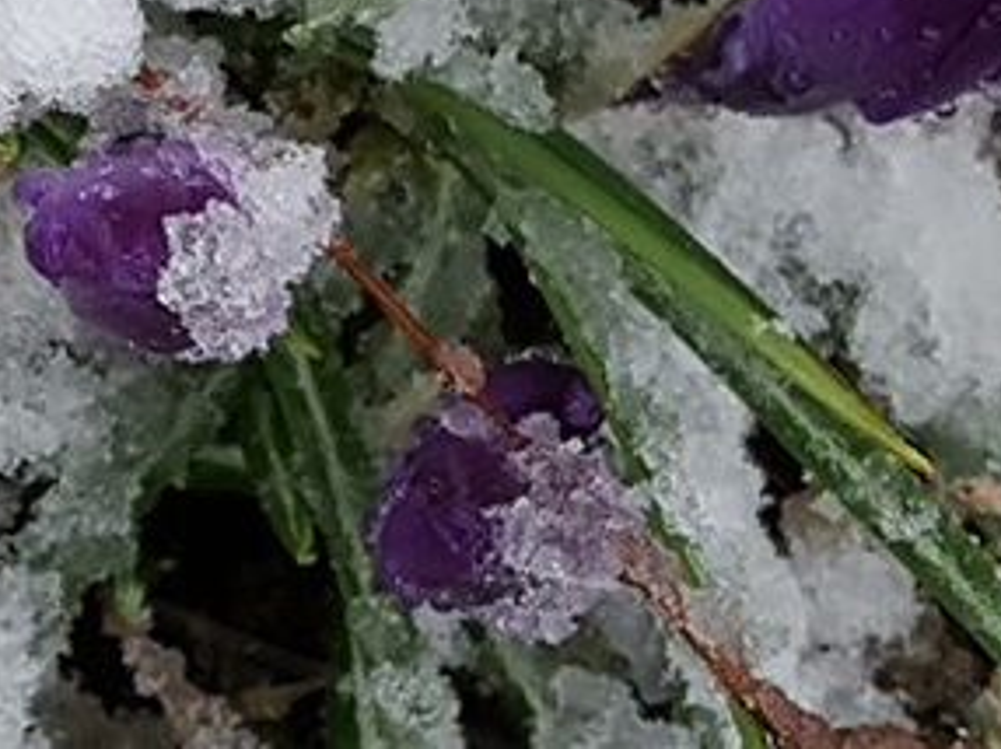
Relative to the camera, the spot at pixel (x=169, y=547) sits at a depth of 19 in.
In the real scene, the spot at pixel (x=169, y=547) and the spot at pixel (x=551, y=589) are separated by 4 in, point to point.
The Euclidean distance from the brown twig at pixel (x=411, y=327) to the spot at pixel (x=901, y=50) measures 2 in.
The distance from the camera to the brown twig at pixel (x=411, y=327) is 16 in.
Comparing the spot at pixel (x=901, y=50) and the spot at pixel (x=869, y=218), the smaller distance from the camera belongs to the spot at pixel (x=901, y=50).
